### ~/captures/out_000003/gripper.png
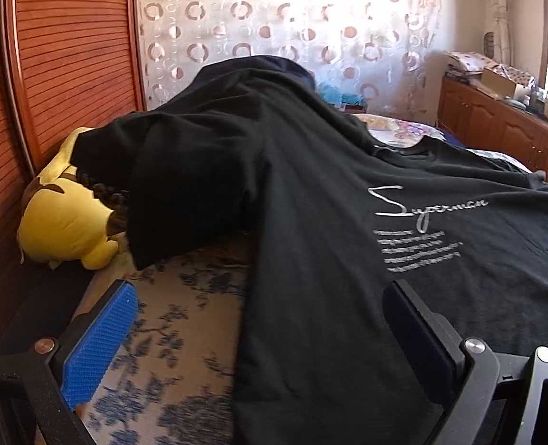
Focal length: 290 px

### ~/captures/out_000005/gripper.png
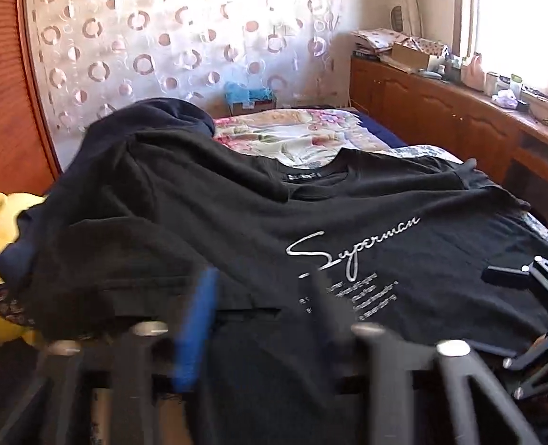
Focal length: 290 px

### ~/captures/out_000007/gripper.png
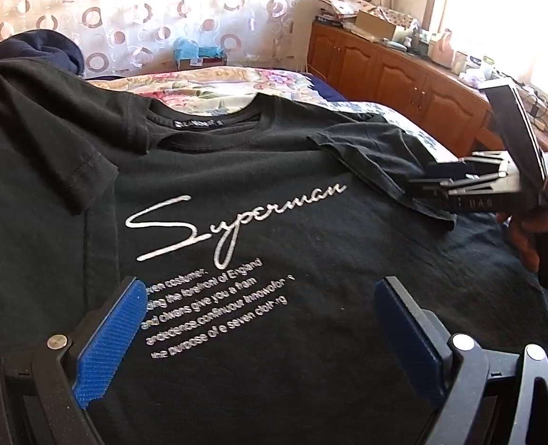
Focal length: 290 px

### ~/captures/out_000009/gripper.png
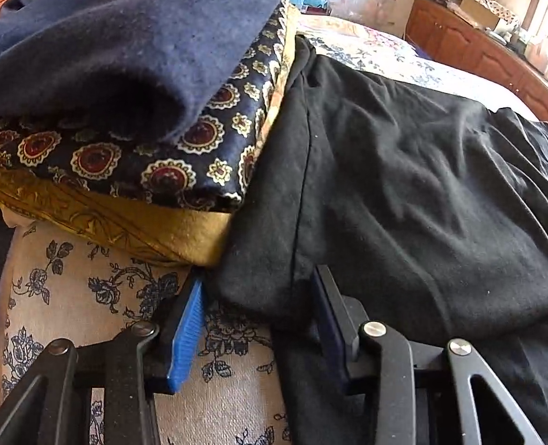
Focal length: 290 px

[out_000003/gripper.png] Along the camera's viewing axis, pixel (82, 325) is 3.0 inches out.
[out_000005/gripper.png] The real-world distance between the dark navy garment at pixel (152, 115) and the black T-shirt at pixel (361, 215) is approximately 10.9 inches.
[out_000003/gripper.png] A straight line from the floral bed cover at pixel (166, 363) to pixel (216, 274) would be 3.4 inches long.
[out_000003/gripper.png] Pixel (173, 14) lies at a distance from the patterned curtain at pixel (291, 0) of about 31.8 inches.
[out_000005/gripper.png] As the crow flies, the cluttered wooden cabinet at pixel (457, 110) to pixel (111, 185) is 64.6 inches.
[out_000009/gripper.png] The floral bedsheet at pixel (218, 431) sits 3.5 inches from the camera.
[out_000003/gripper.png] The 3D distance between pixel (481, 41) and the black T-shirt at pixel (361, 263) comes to 101.1 inches.
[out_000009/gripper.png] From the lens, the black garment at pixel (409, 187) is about 5.9 inches away.
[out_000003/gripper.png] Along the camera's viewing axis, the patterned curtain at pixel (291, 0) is 60.6 inches out.
